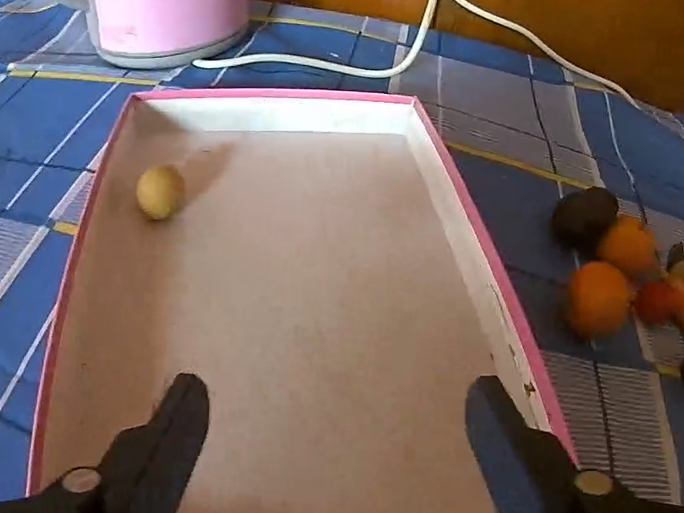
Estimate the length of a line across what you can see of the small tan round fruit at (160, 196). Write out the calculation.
True span: about 2.8 cm
Edges: (160, 164), (160, 220)
Span in the image = 220 - 164 = 56 px
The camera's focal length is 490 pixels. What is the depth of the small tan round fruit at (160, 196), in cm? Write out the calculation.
Depth = focal length * true span / span in the image = 490 * 2.8 / 56 = 24.5 cm
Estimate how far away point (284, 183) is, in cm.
27.7
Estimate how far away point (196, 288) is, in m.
0.219
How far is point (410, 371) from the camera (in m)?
0.204
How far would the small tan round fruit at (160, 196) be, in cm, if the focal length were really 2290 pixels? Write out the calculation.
Depth = focal length * true span / span in the image = 2290 * 2.8 / 56 = 114.5 cm
